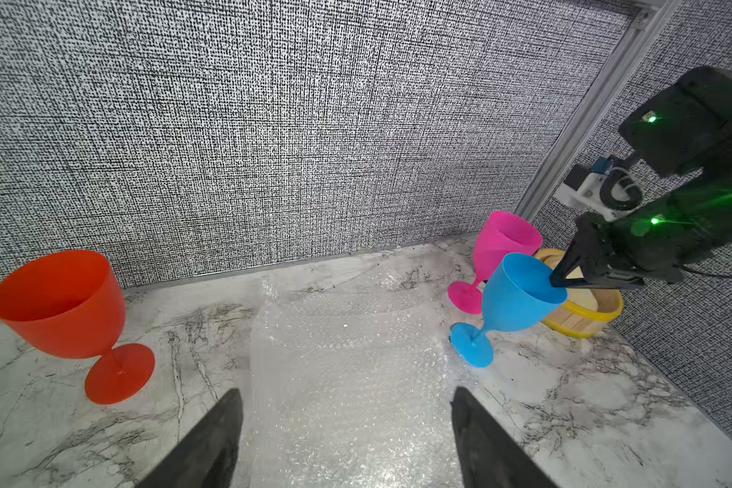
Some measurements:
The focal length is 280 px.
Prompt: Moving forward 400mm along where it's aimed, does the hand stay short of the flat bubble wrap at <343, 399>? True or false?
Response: False.

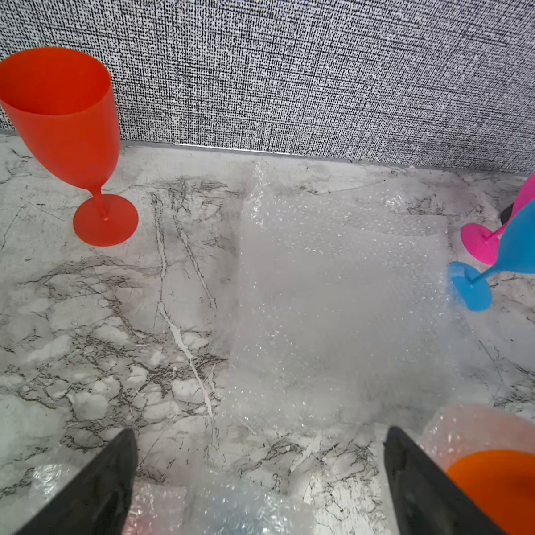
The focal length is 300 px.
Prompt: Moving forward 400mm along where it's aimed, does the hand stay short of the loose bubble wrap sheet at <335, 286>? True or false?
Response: False.

